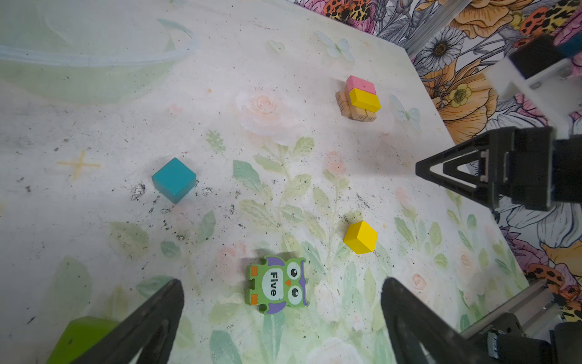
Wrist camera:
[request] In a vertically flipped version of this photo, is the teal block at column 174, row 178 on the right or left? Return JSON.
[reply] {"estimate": "left"}
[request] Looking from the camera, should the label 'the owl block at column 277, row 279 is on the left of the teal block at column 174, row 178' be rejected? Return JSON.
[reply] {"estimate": "yes"}
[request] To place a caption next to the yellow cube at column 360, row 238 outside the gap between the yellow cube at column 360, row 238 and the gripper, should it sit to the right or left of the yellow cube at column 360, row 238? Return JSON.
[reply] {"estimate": "right"}
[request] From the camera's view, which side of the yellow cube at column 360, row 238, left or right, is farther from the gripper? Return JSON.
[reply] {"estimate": "right"}
